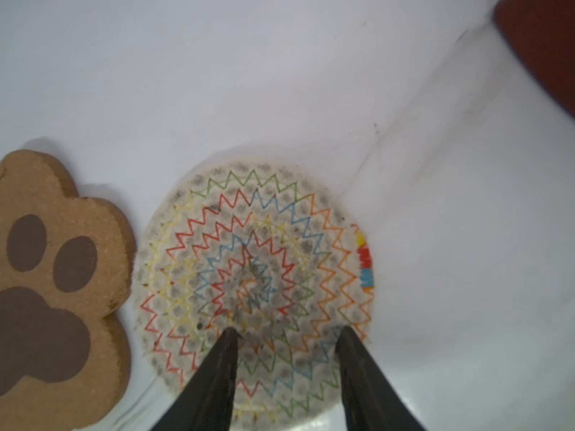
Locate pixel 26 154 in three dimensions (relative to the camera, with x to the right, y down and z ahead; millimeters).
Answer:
(-121, -26, 109)

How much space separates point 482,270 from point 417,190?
0.130 feet

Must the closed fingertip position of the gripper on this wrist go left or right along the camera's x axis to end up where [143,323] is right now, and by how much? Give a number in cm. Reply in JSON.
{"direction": "left", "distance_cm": 6.2}

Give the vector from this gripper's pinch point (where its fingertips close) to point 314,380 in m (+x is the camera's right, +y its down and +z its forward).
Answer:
(0.013, 0.018, 0.006)

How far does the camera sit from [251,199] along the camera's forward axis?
3.91 inches

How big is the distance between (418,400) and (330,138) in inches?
4.26

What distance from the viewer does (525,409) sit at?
0.100 meters

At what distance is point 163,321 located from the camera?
107 millimetres

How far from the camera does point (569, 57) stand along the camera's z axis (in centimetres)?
8.5

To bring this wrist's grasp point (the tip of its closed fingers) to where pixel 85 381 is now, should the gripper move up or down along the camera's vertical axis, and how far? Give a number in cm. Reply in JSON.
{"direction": "down", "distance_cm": 2.2}

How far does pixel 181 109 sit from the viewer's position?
10.9 cm

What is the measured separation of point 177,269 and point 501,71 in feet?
0.514

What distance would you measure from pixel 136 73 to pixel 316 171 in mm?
95

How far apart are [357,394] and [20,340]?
14.6 centimetres

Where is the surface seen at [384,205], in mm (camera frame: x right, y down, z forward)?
(41, -4, 103)

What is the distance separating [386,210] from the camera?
10.3 centimetres

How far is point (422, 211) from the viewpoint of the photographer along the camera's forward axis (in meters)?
0.102

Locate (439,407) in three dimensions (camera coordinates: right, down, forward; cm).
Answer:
(6.2, 7.3, 10.2)

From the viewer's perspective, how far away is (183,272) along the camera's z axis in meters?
0.104

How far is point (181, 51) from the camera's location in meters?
0.109

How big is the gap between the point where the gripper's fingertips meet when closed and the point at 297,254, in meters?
0.032

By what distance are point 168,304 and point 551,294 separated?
0.157 m
